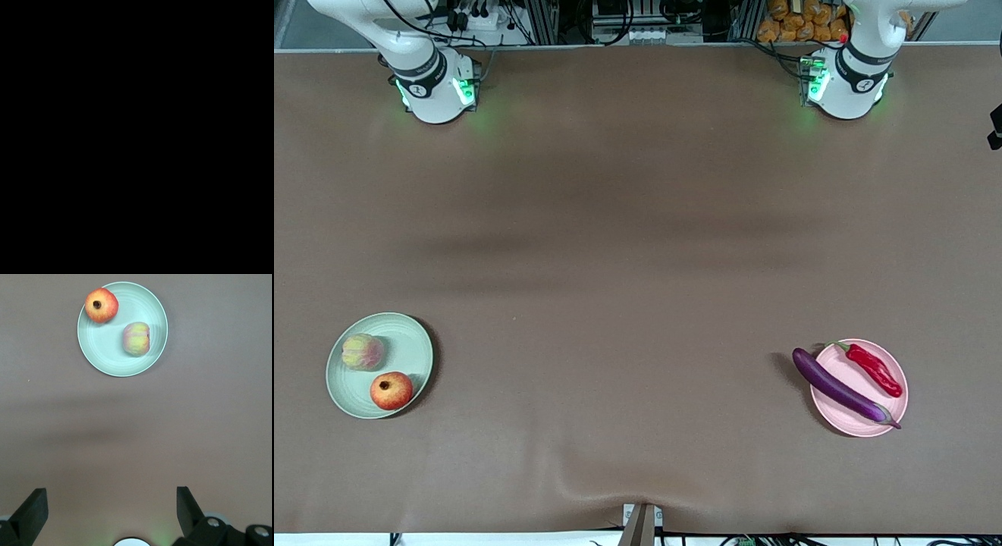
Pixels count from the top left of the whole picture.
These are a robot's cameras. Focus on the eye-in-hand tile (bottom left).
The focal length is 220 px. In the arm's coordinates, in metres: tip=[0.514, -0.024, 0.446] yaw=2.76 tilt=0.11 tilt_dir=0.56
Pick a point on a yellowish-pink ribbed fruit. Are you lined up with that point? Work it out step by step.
Yellowish-pink ribbed fruit: pixel (136, 338)
Where the gripper would land: (131, 399)
Gap right in the picture ≈ 0.016 m
Gap up in the picture ≈ 0.152 m
Picture right, in the arm's axes = (cos(yaw), sin(yaw)) = (cos(2.76), sin(2.76)) = (-0.928, 0.372)
Picture up, in the arm's axes = (-sin(yaw), cos(yaw)) = (-0.372, -0.928)
Move = gap right × picture right + gap up × picture up = 0.016 × (-0.928, 0.372) + 0.152 × (-0.372, -0.928) = (-0.071, -0.135) m
New position = tip + move = (0.514, -0.024) + (-0.071, -0.135) = (0.443, -0.159) m
Length of the move = √((-0.071)² + (-0.135)²) = 0.153 m
Lined up (within 0.02 m)? 0.153 ≥ 0.02, so no
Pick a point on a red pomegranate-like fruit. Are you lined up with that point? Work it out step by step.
Red pomegranate-like fruit: pixel (101, 305)
Where the gripper would land: (131, 399)
Gap right in the picture ≈ -0.061 m
Gap up in the picture ≈ 0.220 m
Picture right, in the arm's axes = (cos(yaw), sin(yaw)) = (cos(2.76), sin(2.76)) = (-0.928, 0.372)
Picture up, in the arm's axes = (-sin(yaw), cos(yaw)) = (-0.372, -0.928)
Move = gap right × picture right + gap up × picture up = -0.061 × (-0.928, 0.372) + 0.220 × (-0.372, -0.928) = (-0.025, -0.227) m
New position = tip + move = (0.514, -0.024) + (-0.025, -0.227) = (0.489, -0.251) m
Length of the move = √((-0.025)² + (-0.227)²) = 0.228 m
Lined up (within 0.02 m)? 0.228 ≥ 0.02, so no
